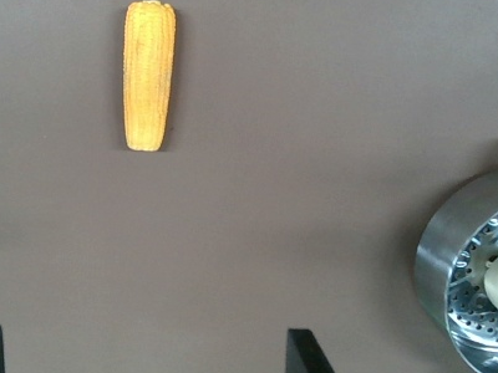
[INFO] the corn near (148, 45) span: 15.2 cm
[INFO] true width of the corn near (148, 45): 4.8 cm
